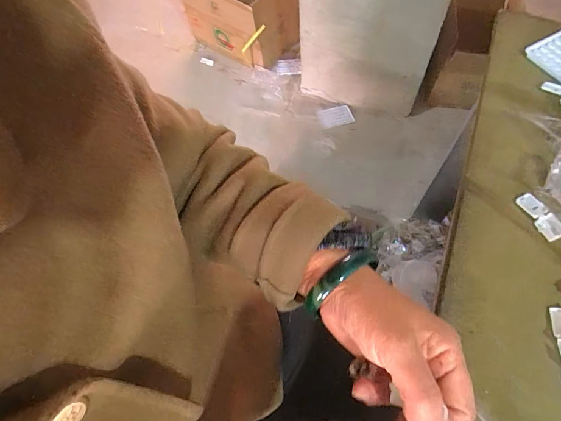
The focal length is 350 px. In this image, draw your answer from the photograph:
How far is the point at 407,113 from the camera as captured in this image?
126.9 centimetres

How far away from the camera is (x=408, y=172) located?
3.860ft

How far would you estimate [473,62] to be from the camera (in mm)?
1058

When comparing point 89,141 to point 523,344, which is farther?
point 523,344

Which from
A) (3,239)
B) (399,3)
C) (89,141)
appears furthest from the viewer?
(399,3)

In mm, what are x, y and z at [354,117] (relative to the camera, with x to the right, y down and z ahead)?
(283, -355, 1272)

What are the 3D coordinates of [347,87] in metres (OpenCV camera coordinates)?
(0.244, -0.445, 1.206)

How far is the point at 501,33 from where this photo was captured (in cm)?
48.2

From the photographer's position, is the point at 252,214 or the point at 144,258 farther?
the point at 252,214

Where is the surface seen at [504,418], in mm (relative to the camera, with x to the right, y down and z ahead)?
(190, 175, 284)

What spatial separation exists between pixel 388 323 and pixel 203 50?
1473 mm

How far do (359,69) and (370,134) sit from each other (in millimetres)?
262

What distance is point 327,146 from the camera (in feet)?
4.294

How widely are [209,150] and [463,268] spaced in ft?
0.894

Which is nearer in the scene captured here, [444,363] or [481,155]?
[444,363]

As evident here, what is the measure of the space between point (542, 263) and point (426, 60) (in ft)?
3.146

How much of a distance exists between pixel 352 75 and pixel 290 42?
355 millimetres

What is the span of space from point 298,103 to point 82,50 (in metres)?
1.183

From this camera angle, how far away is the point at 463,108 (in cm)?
121.2

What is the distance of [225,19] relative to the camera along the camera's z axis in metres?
1.253

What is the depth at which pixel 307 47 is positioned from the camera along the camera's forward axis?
1.160 m

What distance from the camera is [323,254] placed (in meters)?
0.258

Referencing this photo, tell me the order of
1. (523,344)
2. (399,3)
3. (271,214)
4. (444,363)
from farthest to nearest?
(399,3)
(523,344)
(271,214)
(444,363)
